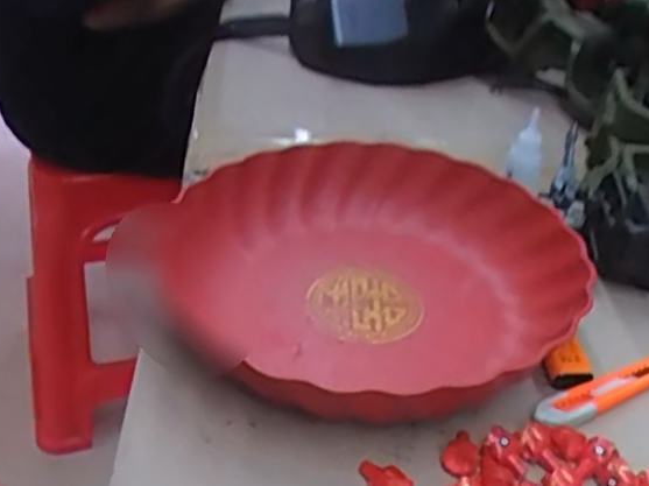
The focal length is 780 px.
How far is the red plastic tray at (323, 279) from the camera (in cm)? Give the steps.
Edge pixels: (108, 267), (591, 294)
Physical span ≈ 28.7 cm
Span in the image = sqrt((591 - 108)^2 + (294 - 267)^2) = 484 px
Depth = focal length * physical span / span in the image = 780 * 28.7 / 484 = 46.3 cm
